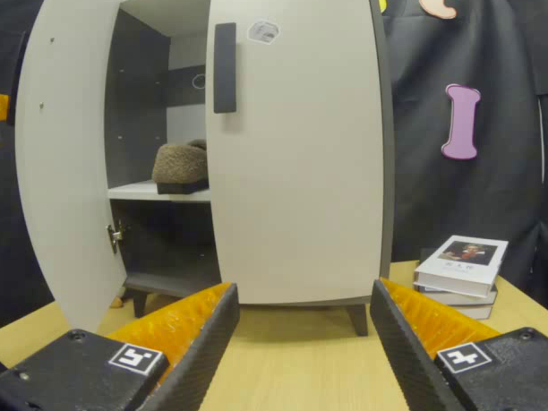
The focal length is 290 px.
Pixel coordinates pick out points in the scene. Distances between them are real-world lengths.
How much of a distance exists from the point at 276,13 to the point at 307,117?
18.5 cm

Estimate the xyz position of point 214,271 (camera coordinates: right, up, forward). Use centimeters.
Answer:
(-11.9, -15.1, 55.1)

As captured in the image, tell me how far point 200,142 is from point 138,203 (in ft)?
0.76

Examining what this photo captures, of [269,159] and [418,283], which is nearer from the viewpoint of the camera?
[269,159]

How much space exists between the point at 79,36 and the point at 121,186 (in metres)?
0.34

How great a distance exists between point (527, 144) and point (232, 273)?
106.4cm

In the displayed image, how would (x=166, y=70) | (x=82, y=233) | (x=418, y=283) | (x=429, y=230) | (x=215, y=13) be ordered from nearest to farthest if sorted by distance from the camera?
(x=215, y=13)
(x=82, y=233)
(x=418, y=283)
(x=166, y=70)
(x=429, y=230)

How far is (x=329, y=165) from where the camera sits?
1.252 feet

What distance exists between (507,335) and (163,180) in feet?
1.36

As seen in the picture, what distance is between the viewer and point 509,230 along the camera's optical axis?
81.5cm

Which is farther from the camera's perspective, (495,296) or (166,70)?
(166,70)

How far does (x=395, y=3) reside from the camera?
700 millimetres

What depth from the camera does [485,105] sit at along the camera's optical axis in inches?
28.42

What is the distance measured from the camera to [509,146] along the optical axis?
73.4cm

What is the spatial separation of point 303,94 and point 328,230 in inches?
8.62

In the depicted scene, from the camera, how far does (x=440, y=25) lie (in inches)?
26.55

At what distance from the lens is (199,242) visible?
0.71 m

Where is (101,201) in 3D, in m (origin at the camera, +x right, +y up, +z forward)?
(-0.316, -0.002, 0.457)

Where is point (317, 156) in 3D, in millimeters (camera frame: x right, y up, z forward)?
(58, 75, 379)

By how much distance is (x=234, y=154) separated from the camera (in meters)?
0.38

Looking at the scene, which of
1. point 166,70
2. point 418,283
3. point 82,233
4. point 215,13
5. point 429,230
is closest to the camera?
point 215,13

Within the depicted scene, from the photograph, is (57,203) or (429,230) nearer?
(57,203)

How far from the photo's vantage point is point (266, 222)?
0.41 meters
